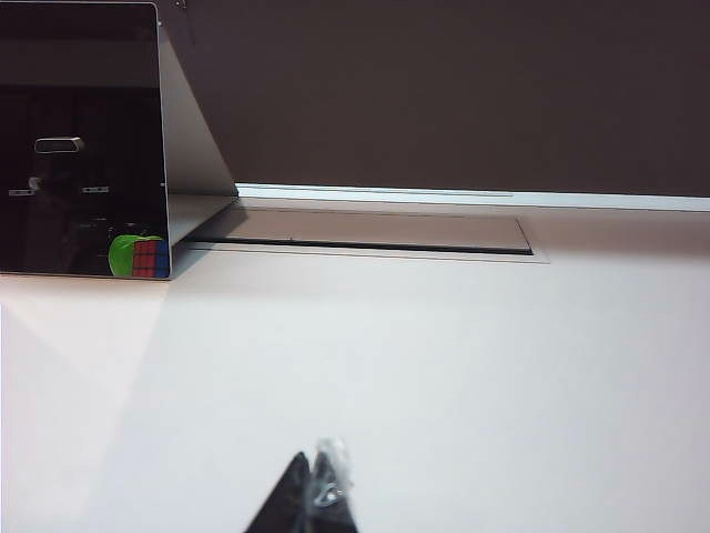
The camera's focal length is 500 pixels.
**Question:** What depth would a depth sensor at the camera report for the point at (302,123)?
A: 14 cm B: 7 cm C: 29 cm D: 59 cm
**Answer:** D

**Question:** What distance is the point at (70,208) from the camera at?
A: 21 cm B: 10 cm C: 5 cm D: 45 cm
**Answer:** D

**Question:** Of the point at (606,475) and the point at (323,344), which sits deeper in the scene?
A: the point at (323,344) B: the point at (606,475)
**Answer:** A

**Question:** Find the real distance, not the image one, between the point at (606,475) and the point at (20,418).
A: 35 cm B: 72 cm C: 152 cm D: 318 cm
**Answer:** A

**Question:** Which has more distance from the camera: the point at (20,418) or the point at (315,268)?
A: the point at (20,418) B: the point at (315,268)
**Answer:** B

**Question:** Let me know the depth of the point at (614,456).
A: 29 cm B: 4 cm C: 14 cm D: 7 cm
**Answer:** A

